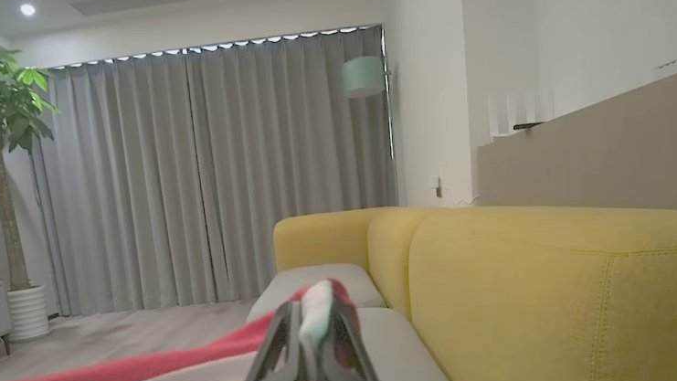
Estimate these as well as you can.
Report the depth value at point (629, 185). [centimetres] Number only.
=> 92.0
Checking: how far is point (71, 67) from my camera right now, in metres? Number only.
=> 3.702
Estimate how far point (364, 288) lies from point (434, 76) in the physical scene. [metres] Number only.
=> 1.066
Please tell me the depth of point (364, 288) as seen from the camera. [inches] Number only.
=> 77.8
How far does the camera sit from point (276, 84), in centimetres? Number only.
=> 376.0
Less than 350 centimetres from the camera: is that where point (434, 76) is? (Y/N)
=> Y
